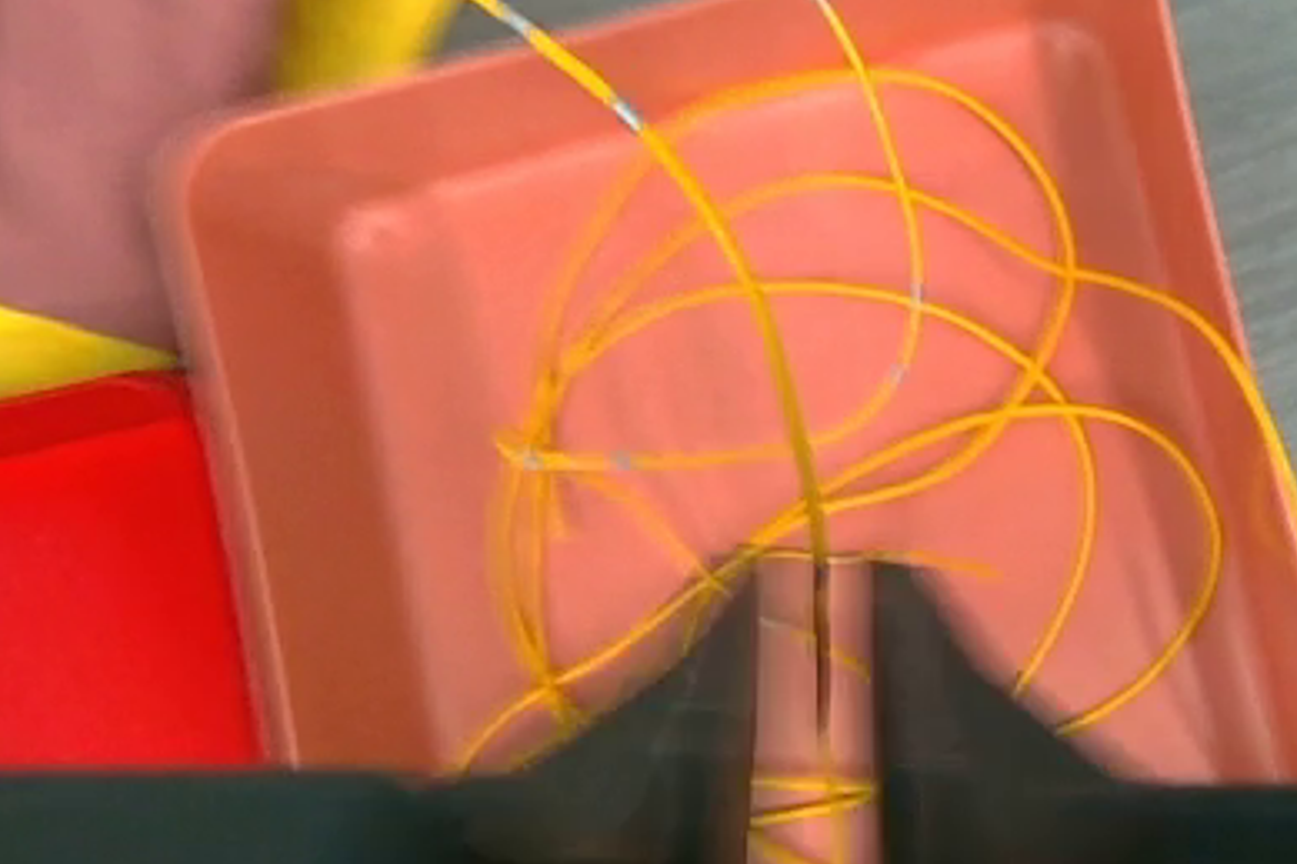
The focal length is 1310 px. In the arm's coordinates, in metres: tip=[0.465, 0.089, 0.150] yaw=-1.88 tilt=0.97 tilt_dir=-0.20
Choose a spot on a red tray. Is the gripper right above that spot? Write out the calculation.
Red tray: pixel (1, 575)
Where the gripper would land: (929, 582)
Offset right in the image ~ -0.216 m
Offset up in the image ~ -0.001 m
Image right, in the arm's axes = (cos(yaw), sin(yaw)) = (cos(-1.88), sin(-1.88)) = (-0.304, -0.953)
Image up, in the arm's axes = (-sin(yaw), cos(yaw)) = (0.953, -0.304)
Move = offset right * image right + offset up * image up = -0.216 * (-0.304, -0.953) + (-0.001) * (0.953, -0.304) = (0.065, 0.206) m
Target = tip + move = (0.465, 0.089) + (0.065, 0.206) = (0.530, 0.295) m
Distance to move = sqrt(0.065**2 + 0.206**2) = 0.216 m
Lined up (within 0.02 m)? 0.216 >= 0.02, so no
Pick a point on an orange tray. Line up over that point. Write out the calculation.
Orange tray: pixel (371, 241)
Where the gripper would land: (929, 582)
Offset right in the image ~ -0.125 m
Offset up in the image ~ 0.075 m
Image right, in the arm's axes = (cos(yaw), sin(yaw)) = (cos(-1.88), sin(-1.88)) = (-0.304, -0.953)
Image up, in the arm's axes = (-sin(yaw), cos(yaw)) = (0.953, -0.304)
Move = offset right * image right + offset up * image up = -0.125 * (-0.304, -0.953) + 0.075 * (0.953, -0.304) = (0.109, 0.096) m
Target = tip + move = (0.465, 0.089) + (0.109, 0.096) = (0.574, 0.185) m
Distance to move = sqrt(0.109**2 + 0.096**2) = 0.145 m
Lined up to begin with (within 0.02 m)? 0.145 >= 0.02, so no
